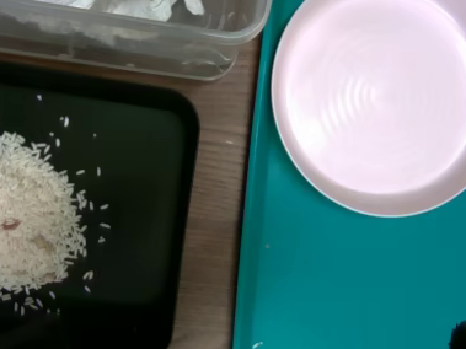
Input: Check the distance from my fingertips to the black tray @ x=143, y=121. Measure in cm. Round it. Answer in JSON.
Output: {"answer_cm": 23}
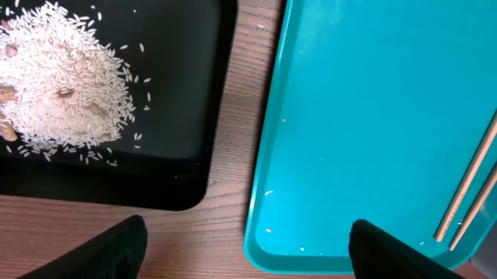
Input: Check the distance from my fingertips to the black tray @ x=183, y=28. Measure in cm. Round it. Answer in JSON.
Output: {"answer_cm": 17}
